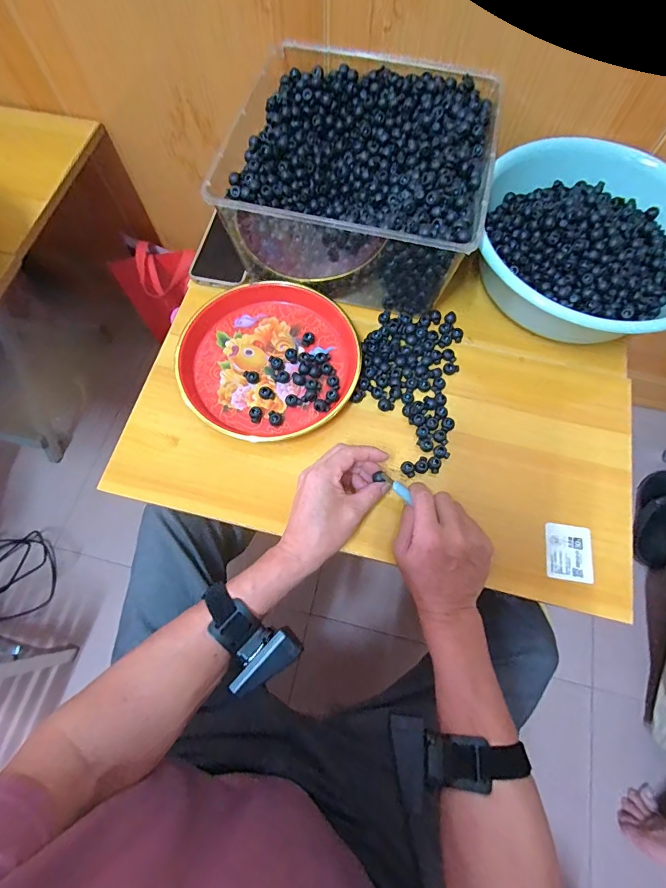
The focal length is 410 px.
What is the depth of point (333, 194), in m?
0.458
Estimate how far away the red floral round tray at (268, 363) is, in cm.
50.7
